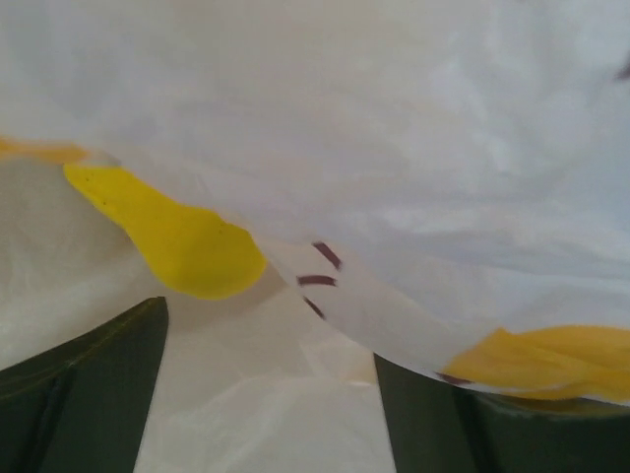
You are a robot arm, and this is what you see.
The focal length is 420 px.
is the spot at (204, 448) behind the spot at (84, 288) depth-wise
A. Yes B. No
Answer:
A. Yes
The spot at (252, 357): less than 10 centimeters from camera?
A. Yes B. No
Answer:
B. No
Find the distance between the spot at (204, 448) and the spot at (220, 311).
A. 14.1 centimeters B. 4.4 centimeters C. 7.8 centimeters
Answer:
C. 7.8 centimeters
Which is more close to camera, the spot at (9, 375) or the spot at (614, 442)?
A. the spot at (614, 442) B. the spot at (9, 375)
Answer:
A. the spot at (614, 442)
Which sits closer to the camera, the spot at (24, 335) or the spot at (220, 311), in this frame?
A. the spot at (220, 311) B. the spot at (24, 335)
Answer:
B. the spot at (24, 335)
